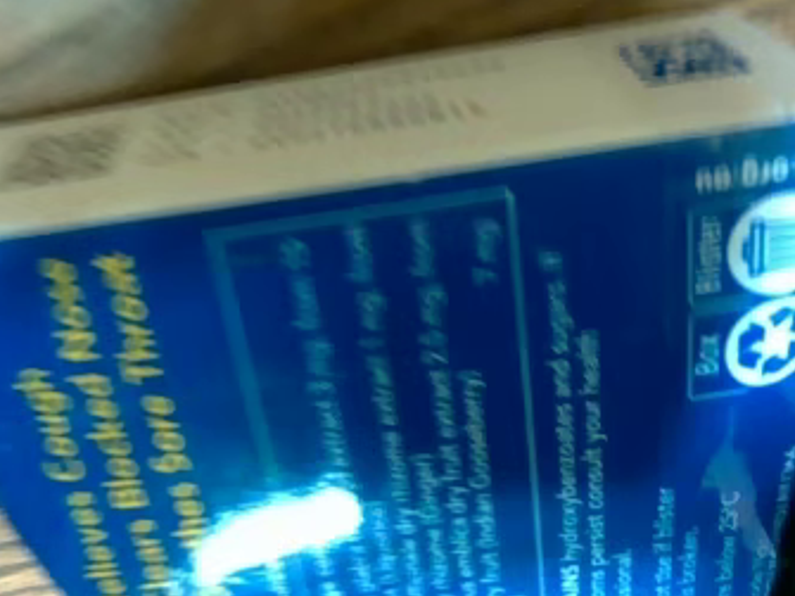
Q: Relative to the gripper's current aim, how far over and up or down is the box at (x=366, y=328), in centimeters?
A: right 0.2 cm, up 3.6 cm
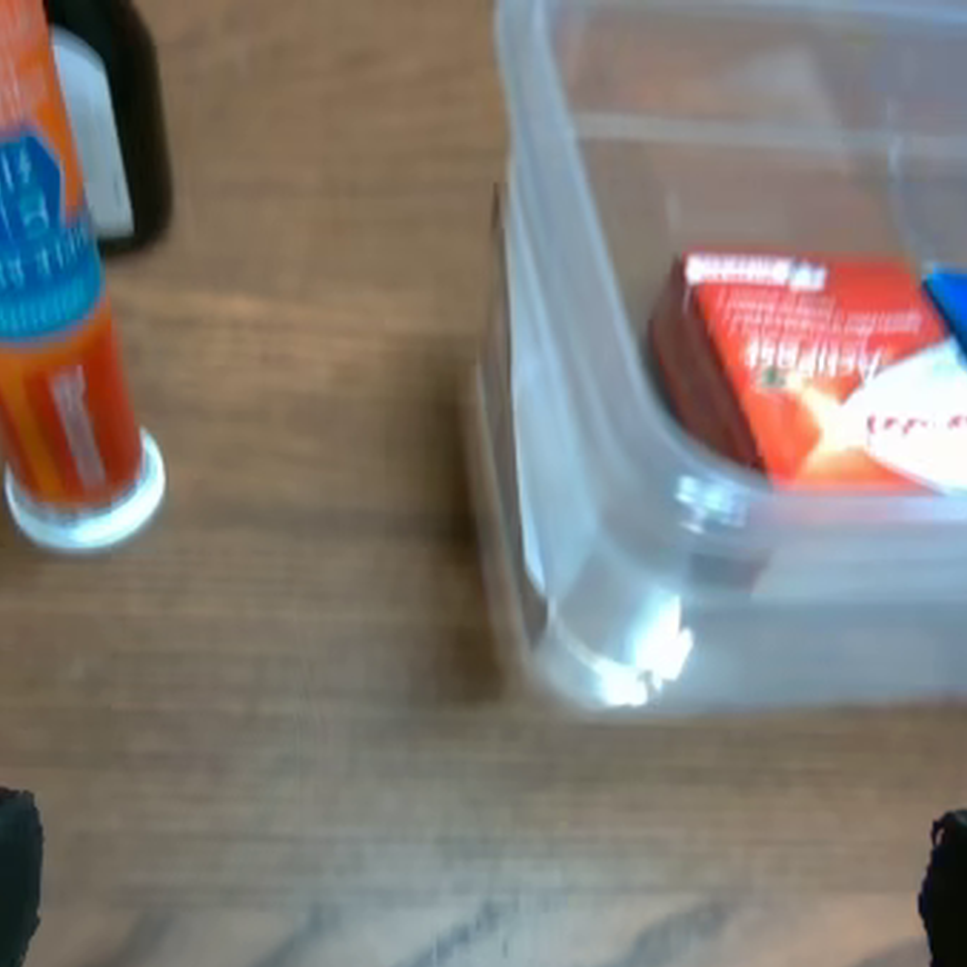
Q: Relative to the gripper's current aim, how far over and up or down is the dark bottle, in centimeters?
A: left 8.3 cm, up 7.4 cm
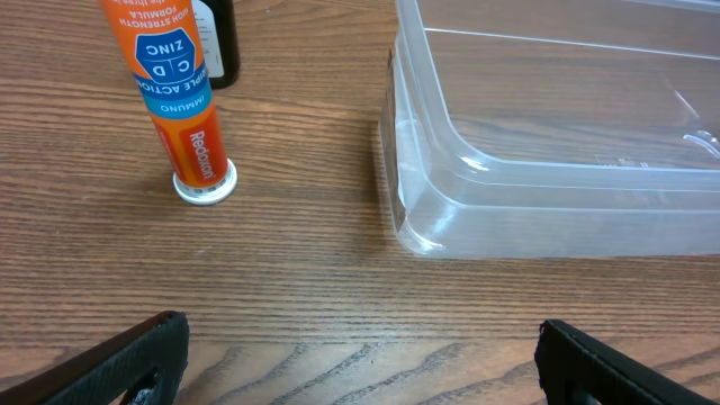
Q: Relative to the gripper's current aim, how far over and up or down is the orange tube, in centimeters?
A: left 6.7 cm, up 7.2 cm
